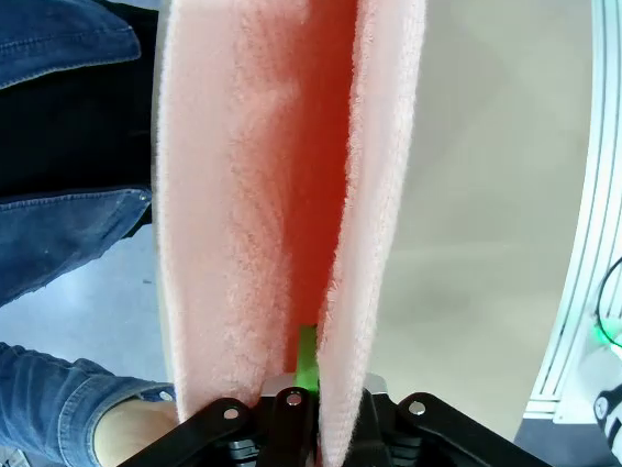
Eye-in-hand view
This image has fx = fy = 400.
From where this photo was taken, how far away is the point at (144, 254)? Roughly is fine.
1.65 m
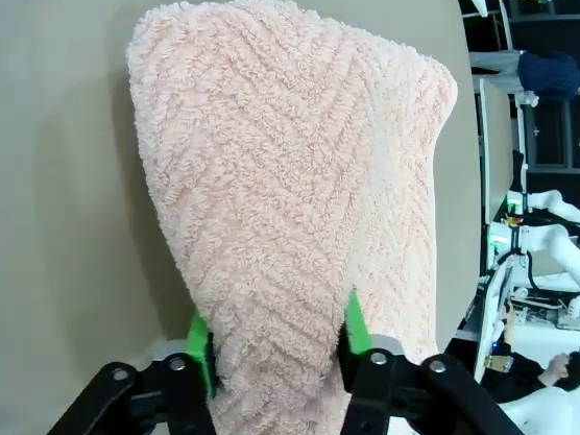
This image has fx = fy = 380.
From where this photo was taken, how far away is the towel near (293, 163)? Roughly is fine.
0.13 m
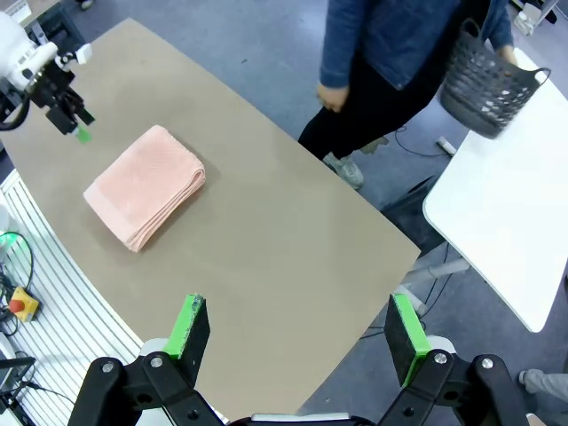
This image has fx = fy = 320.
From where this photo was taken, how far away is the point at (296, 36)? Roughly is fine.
2.04 m
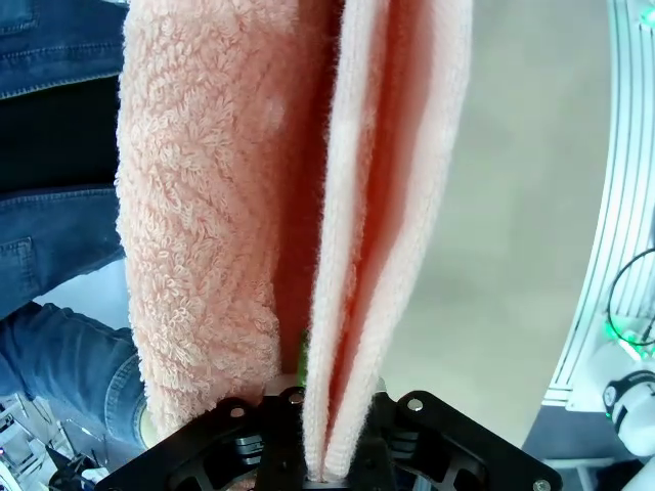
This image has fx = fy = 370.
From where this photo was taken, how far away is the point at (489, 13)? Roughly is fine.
0.41 m
